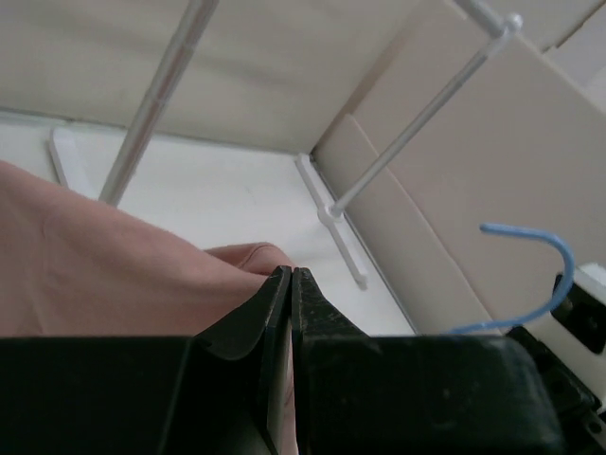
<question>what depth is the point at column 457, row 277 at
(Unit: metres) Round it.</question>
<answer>0.82</answer>
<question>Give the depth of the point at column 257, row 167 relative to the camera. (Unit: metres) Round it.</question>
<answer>0.84</answer>
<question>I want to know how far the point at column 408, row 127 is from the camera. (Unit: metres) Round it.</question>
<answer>0.70</answer>
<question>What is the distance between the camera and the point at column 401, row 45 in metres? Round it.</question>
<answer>0.86</answer>
